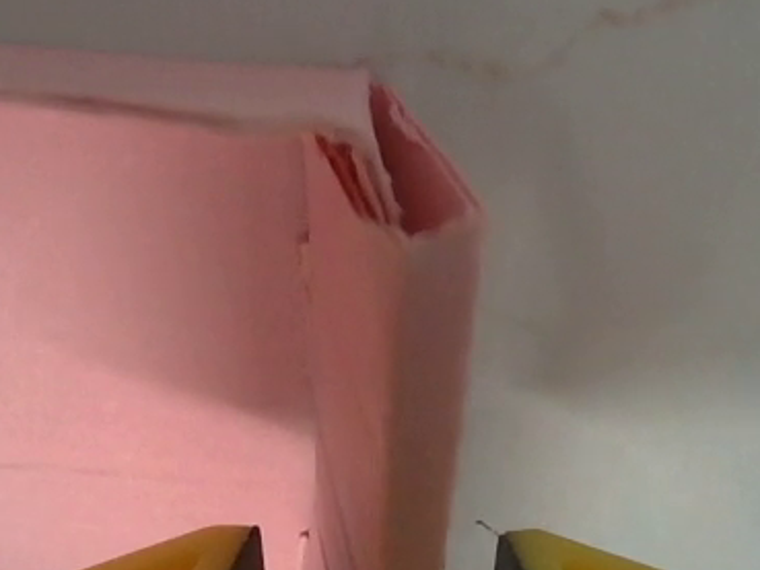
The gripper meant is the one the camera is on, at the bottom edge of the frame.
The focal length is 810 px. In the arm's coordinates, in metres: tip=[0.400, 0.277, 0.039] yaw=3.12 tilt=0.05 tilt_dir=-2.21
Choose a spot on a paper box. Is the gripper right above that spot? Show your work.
Paper box: pixel (58, 311)
Going straight down, the gripper lands at: (380, 564)
Offset right in the image: about -0.041 m
Offset up in the image: about 0.023 m
Image right, in the arm's axes = (cos(yaw), sin(yaw)) = (cos(3.12), sin(3.12)) = (-1.000, 0.022)
Image up, in the arm's axes = (-sin(yaw), cos(yaw)) = (-0.022, -1.000)
Move = offset right * image right + offset up * image up = -0.041 * (-1.000, 0.022) + 0.023 * (-0.022, -1.000) = (0.040, -0.024) m
Goal = tip + move = (0.400, 0.277) + (0.040, -0.024) = (0.440, 0.253) m
Distance to move = sqrt(0.040^2 + (-0.024)^2) = 0.047 m
Lined up (within 0.02 m)? 0.047 >= 0.02, so no
